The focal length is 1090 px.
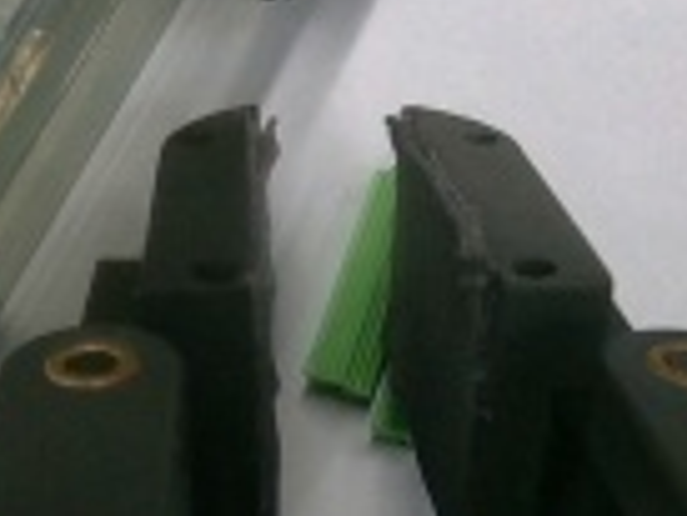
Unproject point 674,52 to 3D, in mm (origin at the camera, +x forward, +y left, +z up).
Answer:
(129, -38, 23)

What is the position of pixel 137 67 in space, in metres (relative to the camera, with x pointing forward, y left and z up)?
(0.111, 0.021, 0.019)

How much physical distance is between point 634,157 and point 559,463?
0.055 metres

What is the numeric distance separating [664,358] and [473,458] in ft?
0.050

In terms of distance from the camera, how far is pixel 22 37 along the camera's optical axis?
0.243ft

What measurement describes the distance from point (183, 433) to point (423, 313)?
0.026 meters

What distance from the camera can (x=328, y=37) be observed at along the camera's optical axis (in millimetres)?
123

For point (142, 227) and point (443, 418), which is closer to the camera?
point (443, 418)

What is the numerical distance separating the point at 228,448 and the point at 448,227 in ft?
0.079

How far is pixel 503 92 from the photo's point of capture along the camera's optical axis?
0.124 metres

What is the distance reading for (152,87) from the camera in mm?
118

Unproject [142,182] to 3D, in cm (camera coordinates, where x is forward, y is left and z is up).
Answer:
(11.5, 2.1, 0.8)

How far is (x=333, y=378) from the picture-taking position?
10.8cm

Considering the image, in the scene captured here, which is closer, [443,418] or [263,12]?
[443,418]

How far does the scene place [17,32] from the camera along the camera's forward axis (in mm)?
73

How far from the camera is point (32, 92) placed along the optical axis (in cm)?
7.9

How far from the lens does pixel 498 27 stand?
0.126 m

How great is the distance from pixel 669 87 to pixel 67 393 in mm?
84

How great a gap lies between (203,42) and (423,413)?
0.169ft

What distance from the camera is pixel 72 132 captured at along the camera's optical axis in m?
0.095
